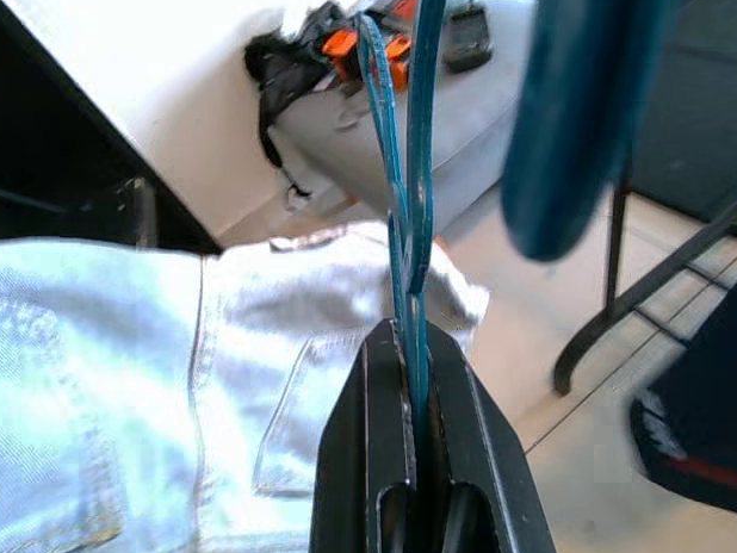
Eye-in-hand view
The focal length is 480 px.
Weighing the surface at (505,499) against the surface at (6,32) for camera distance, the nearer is the surface at (505,499).
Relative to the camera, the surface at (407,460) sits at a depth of 3 inches.
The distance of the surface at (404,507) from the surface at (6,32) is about 44 inches.
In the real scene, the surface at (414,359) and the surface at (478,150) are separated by 34 inches, point to point.
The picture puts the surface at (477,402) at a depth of 3 inches.
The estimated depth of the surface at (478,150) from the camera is 35 inches.
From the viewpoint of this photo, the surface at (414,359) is 3 inches away.
